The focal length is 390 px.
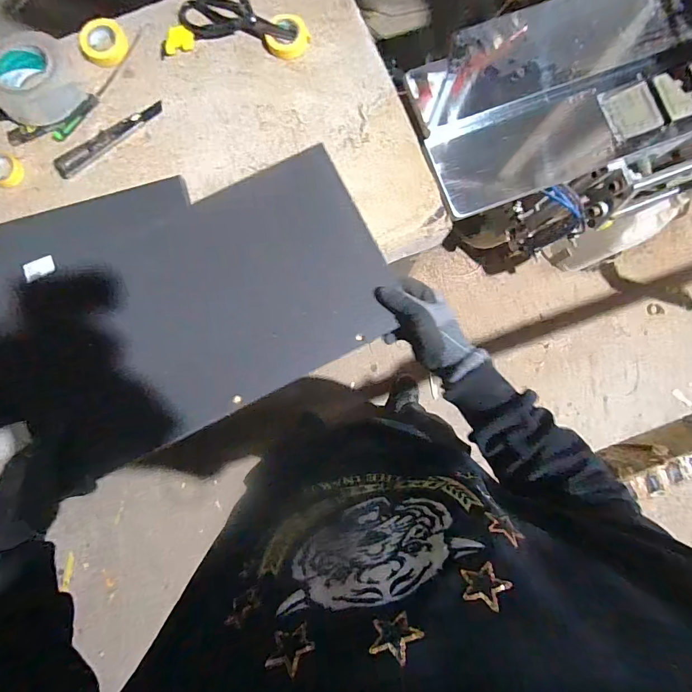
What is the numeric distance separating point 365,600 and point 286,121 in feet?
2.066

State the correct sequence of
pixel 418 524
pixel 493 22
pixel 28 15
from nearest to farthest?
1. pixel 418 524
2. pixel 493 22
3. pixel 28 15

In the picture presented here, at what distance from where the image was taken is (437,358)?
0.480 meters

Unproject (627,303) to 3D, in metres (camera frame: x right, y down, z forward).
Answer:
(1.187, -0.178, 1.637)

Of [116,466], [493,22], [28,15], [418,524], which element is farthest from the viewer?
[28,15]

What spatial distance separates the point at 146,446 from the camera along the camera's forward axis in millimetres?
556

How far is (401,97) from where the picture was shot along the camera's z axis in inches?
23.70

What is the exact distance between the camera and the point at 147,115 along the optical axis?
603 mm

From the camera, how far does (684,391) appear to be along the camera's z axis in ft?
5.381

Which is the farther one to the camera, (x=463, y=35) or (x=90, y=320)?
(x=463, y=35)

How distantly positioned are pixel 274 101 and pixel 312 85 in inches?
2.49

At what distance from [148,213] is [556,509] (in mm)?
626

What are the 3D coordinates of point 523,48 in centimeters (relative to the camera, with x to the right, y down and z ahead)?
(37.2, -62.4, 81.5)

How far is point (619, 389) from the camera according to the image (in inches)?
64.73

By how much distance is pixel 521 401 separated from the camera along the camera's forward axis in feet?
1.561

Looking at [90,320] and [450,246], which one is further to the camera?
[450,246]

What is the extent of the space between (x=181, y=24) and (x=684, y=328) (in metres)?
2.019

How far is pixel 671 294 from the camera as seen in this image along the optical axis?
168.1 cm

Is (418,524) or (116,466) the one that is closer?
(418,524)

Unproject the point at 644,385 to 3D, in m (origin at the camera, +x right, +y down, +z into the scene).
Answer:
(1.262, 0.169, 1.643)

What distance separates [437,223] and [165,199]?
0.400 metres

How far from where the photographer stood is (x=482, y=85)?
903 millimetres

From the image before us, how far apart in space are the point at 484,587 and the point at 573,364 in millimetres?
1660
